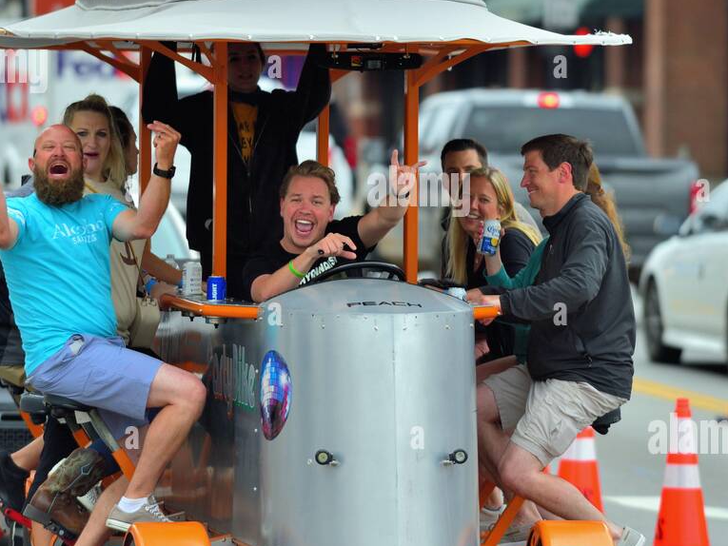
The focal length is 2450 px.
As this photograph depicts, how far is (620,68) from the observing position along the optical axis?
44761 mm

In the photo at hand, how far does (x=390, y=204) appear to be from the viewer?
7728 millimetres

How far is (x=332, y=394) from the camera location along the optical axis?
23.1 ft

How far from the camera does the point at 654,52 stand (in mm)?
42096

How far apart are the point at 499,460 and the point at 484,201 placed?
3.32ft

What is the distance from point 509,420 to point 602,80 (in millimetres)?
37595

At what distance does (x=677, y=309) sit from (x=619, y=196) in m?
4.91

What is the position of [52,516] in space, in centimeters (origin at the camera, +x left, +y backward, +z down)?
(103, -815, 81)

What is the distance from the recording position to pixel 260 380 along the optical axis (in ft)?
23.8

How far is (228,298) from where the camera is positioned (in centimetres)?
812

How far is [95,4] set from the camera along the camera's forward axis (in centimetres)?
853

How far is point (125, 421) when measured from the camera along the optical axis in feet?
26.1

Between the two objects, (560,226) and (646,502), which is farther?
(646,502)

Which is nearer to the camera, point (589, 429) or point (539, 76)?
point (589, 429)

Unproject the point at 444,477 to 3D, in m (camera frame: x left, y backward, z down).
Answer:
(-0.24, -7.14, 0.59)

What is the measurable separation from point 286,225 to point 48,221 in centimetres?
76

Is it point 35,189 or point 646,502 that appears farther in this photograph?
point 646,502

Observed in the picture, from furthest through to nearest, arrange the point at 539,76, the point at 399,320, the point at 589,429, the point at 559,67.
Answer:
the point at 539,76 > the point at 559,67 > the point at 589,429 > the point at 399,320

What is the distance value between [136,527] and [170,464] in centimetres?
90

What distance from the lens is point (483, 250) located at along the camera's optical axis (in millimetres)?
8454

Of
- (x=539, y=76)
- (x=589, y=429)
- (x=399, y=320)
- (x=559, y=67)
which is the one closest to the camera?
(x=399, y=320)

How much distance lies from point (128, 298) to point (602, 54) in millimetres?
37905

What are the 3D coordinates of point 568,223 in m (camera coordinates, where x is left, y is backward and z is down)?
(-0.68, -8.12, -0.17)
